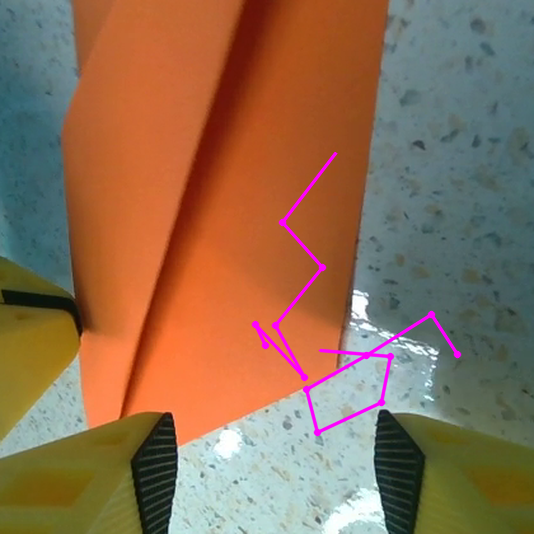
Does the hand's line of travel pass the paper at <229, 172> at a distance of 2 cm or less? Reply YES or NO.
NO

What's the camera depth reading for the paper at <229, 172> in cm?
11.7 cm

